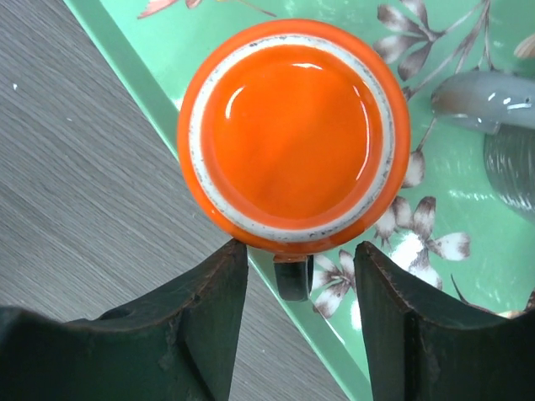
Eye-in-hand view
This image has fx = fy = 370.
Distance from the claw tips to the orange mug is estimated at five centimetres.
